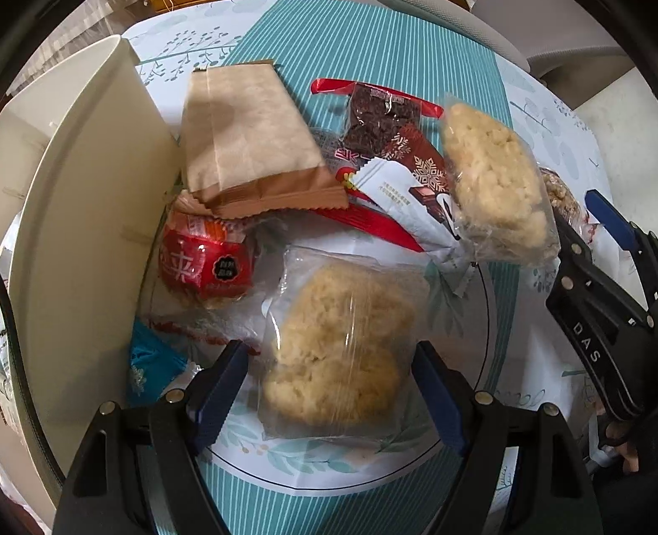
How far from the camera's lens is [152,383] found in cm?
9.0

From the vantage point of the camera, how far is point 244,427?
112 mm

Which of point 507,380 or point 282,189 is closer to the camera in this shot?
point 282,189

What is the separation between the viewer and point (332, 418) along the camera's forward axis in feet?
0.293

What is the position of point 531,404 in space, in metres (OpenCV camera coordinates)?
(0.149, 0.098, 0.126)

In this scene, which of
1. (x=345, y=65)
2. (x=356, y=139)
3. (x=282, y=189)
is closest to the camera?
(x=282, y=189)

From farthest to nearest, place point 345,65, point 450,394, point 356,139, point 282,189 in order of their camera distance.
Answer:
point 345,65 → point 356,139 → point 282,189 → point 450,394

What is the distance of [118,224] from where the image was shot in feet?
0.264

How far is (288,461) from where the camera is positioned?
0.365 ft

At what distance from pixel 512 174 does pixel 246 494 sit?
9.17 inches

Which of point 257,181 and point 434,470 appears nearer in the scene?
point 257,181

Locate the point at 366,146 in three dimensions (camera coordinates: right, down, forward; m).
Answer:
(0.018, -0.057, 0.112)

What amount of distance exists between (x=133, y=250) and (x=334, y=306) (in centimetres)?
9.6

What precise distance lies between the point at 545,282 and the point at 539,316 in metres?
0.024

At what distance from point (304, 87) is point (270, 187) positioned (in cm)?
9.6

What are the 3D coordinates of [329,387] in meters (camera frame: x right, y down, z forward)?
(0.000, 0.044, 0.089)

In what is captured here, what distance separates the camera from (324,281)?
0.308 ft

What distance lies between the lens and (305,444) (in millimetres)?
113

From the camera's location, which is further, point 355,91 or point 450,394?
point 355,91

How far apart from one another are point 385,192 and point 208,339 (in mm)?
107

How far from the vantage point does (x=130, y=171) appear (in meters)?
0.077

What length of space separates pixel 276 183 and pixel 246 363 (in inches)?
3.10

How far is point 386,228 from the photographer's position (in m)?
0.120
